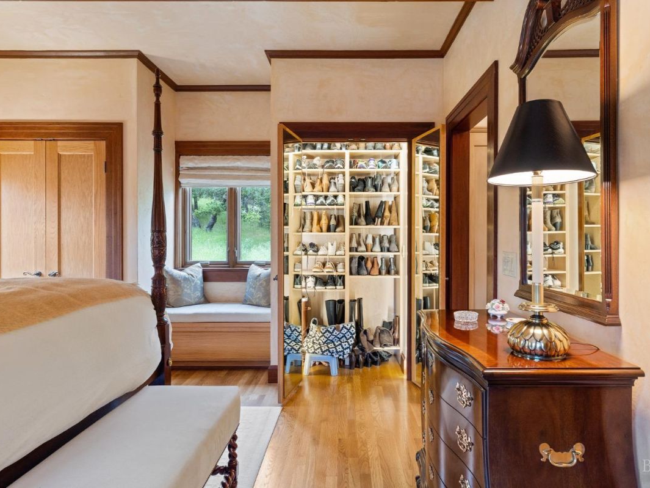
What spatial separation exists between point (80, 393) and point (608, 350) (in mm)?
1693

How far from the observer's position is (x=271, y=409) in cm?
281

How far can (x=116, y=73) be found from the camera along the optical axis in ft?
10.9

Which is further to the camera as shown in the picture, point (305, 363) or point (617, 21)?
point (305, 363)

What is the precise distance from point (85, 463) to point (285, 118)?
268 cm

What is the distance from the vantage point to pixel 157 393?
5.52 feet

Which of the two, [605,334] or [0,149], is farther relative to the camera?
[0,149]

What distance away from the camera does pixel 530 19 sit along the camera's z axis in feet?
5.16

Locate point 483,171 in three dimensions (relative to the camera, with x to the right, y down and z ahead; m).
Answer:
(1.48, -0.68, 3.56)

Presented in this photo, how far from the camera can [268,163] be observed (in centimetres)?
404

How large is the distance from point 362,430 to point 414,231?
63.1 inches

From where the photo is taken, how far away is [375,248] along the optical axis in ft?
13.0

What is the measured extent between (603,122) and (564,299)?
0.61m

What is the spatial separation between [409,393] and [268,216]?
2.28 meters

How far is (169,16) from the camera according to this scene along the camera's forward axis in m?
2.73

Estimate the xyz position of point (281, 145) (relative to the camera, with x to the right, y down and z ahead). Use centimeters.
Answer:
(-32, -74, 294)

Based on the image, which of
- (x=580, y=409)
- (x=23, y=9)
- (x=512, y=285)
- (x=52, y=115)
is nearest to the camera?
(x=580, y=409)

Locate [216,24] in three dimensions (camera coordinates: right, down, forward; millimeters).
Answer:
(-781, -1581, 2835)

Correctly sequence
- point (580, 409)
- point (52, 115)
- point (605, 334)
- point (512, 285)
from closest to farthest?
point (580, 409) → point (605, 334) → point (512, 285) → point (52, 115)

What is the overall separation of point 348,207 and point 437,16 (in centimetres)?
184

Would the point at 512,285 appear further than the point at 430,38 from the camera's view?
No

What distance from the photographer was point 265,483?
6.38 feet

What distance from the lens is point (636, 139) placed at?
1053mm
